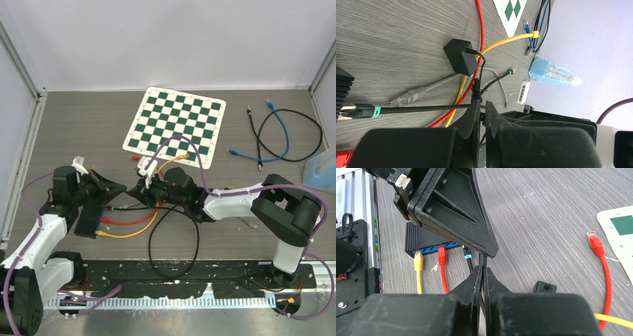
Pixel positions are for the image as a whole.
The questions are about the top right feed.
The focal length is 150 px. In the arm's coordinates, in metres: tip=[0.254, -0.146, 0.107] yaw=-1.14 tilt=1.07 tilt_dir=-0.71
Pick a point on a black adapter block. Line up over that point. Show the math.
Black adapter block: at (461, 61)
Spot straight below the gripper: (416, 79)
Error right in the image ≈ 0.058 m
Error up in the image ≈ 0.012 m
Image right, in the arm's axes = (cos(yaw), sin(yaw)) = (cos(-1.14), sin(-1.14)) = (0.418, -0.909)
Image up, in the arm's axes = (-sin(yaw), cos(yaw)) = (0.909, 0.418)
Move = error right × image right + error up × image up = 0.058 × (0.418, -0.909) + 0.012 × (0.909, 0.418) = (0.035, -0.048) m
New position = tip + move = (0.254, -0.146) + (0.035, -0.048) = (0.289, -0.194) m
Length of the move = √(0.035² + (-0.048)²) = 0.059 m
Lined up before moving (within 0.02 m)? 0.059 ≥ 0.02, so no
